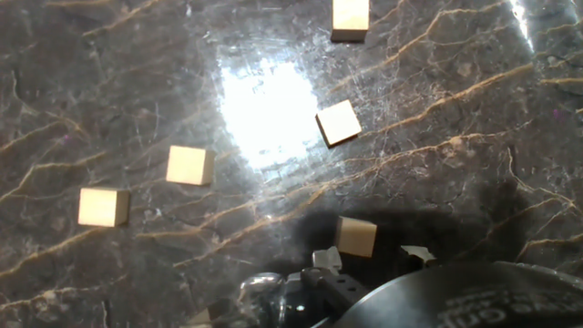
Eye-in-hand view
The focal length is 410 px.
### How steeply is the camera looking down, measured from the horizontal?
90°

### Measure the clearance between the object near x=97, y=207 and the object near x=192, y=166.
3 cm

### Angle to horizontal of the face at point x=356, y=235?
7°

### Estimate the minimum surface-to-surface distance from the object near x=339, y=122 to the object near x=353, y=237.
4 cm

